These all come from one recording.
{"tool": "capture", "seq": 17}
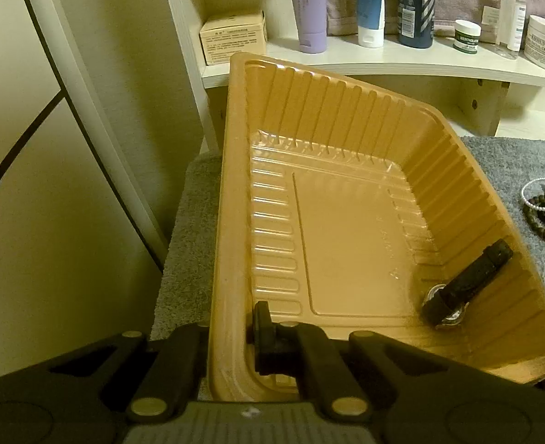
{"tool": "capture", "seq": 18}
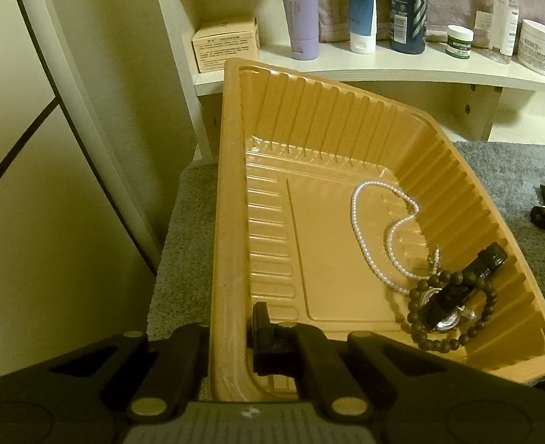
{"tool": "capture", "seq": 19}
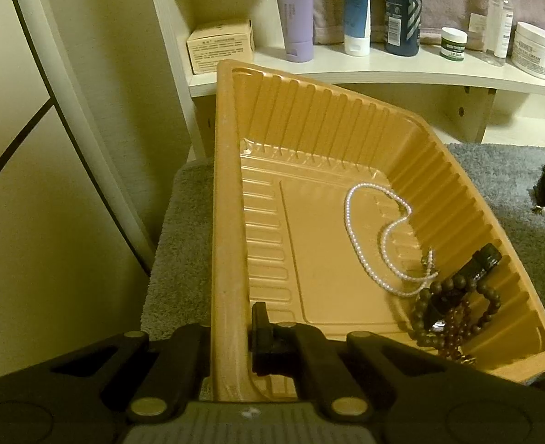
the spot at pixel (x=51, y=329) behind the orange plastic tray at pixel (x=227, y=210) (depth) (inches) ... 6.8
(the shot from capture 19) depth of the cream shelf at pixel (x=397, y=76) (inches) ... 12.0
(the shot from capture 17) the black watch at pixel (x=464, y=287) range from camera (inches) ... 7.4
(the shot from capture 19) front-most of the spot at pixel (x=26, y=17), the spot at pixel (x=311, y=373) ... spot at pixel (x=311, y=373)
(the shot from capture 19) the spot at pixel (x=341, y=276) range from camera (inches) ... 8.8
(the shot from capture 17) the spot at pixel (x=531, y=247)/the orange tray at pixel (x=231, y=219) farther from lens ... spot at pixel (x=531, y=247)
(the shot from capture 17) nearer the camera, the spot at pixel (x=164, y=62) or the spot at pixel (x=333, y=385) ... spot at pixel (x=333, y=385)
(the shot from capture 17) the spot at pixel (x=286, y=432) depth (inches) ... 2.0
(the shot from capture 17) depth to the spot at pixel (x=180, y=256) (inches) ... 11.0
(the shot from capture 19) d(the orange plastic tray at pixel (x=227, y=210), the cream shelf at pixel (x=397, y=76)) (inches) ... 10.1
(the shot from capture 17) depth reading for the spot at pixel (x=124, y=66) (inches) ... 14.7
